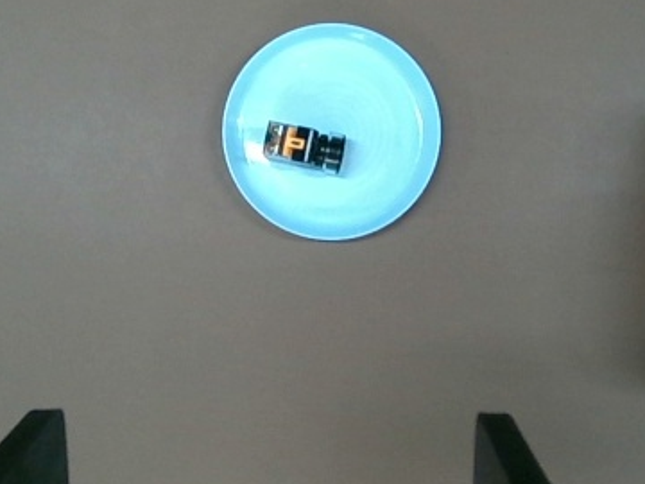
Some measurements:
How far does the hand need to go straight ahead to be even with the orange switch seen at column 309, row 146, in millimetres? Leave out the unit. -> 412
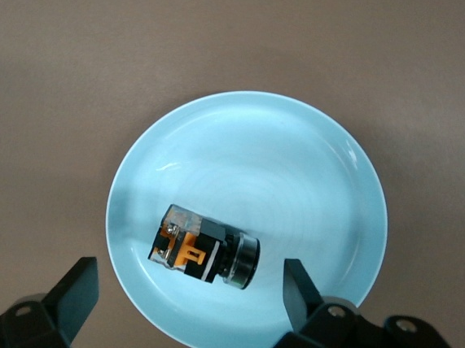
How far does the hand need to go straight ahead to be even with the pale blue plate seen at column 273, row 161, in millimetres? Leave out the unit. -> 56
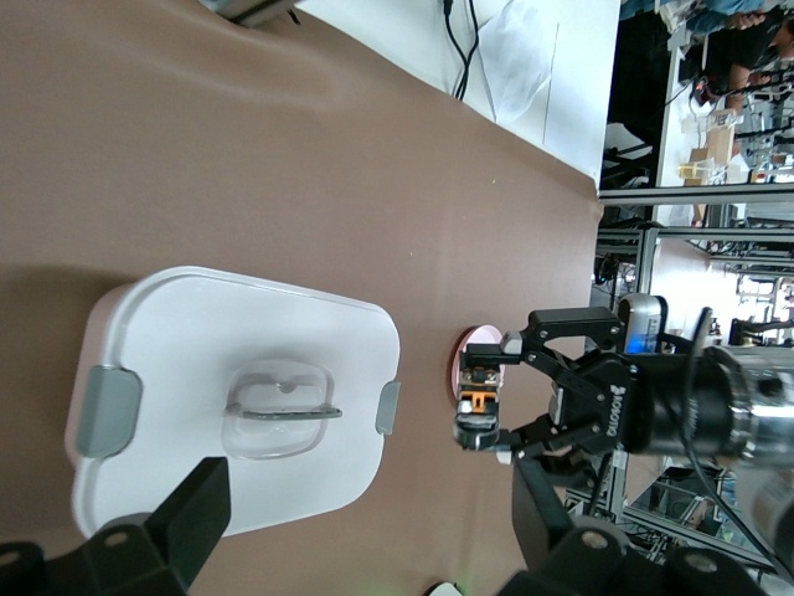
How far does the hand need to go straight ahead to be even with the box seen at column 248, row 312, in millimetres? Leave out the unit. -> 270
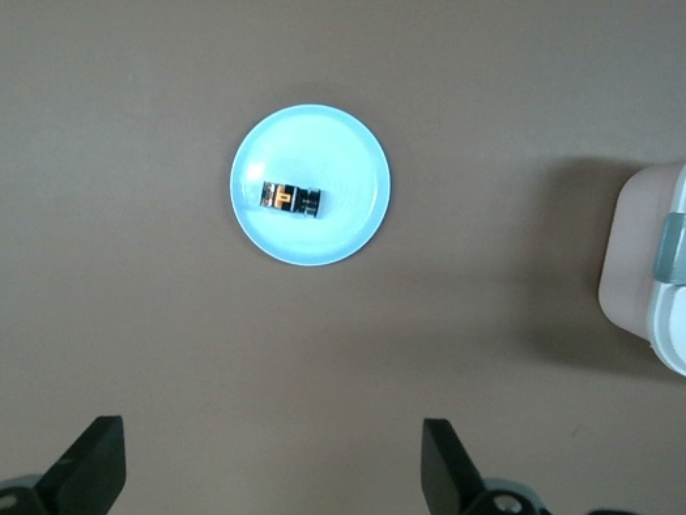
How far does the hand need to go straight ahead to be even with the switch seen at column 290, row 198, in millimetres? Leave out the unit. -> 413
